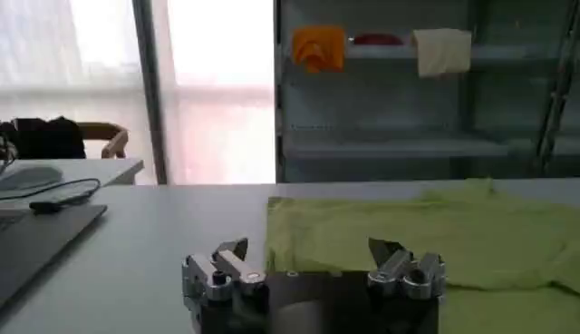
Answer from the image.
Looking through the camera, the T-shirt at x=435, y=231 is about 42 cm away.
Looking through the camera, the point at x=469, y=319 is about 26 cm away.
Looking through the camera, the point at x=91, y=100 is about 166 cm away.
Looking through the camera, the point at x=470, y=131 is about 145 cm away.
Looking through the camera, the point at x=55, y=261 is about 35 cm away.
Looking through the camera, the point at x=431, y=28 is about 140 cm away.
